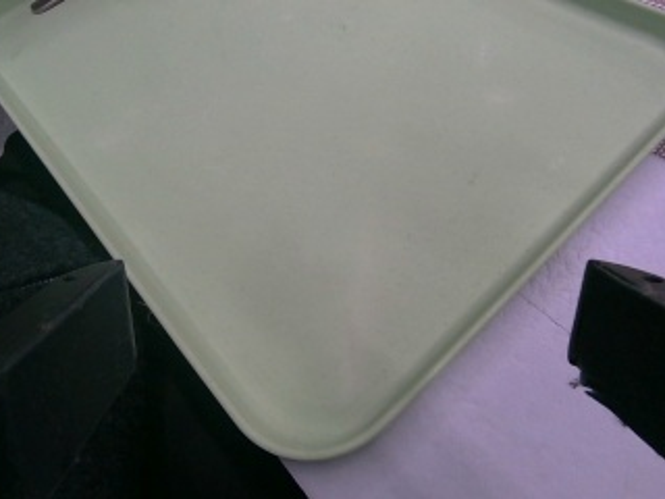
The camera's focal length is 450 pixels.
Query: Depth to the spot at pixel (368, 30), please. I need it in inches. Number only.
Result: 10
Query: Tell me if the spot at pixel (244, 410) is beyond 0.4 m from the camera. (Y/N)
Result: N
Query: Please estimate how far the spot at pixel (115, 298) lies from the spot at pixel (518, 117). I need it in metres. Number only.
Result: 0.20
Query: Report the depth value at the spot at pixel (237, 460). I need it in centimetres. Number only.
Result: 17
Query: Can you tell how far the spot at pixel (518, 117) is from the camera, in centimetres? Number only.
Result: 22
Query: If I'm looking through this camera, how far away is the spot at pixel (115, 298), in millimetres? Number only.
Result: 81
